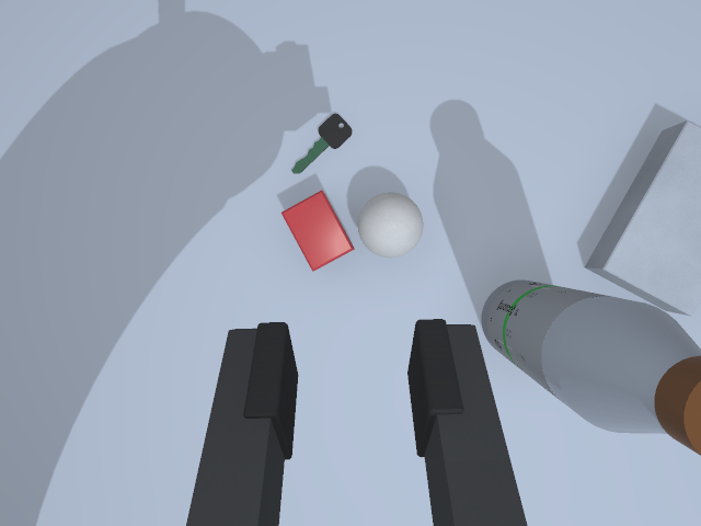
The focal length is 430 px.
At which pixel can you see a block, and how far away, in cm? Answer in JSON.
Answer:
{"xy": [318, 230], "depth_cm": 28.3}

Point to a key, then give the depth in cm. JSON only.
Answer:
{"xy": [326, 139], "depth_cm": 29.9}

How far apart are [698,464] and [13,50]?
0.569 metres

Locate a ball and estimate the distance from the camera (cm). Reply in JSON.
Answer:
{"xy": [390, 225], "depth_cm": 25.9}

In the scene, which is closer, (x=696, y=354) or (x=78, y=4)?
(x=696, y=354)

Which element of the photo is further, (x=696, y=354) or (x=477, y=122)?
(x=477, y=122)

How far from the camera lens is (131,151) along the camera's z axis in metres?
0.308

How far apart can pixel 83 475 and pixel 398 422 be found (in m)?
0.236

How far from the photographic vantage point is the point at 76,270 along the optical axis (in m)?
0.312

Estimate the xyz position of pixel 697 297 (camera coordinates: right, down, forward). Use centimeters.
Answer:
(22.0, 2.2, 27.1)

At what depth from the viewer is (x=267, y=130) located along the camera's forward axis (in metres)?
0.303

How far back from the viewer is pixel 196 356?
0.310 metres

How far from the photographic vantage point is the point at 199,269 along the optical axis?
0.308 meters

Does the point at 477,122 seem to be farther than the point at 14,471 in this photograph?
No

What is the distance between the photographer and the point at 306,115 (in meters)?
0.302

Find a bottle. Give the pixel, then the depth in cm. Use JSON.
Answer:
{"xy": [601, 356], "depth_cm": 16.2}

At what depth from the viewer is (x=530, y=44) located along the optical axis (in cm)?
29.4

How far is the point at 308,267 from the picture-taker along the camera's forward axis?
0.305 m

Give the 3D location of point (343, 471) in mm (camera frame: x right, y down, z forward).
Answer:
(-5, 151, 309)

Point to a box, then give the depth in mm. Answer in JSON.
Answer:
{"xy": [659, 227], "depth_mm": 270}

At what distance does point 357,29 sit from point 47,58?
0.224m

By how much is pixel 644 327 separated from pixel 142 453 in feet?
1.071
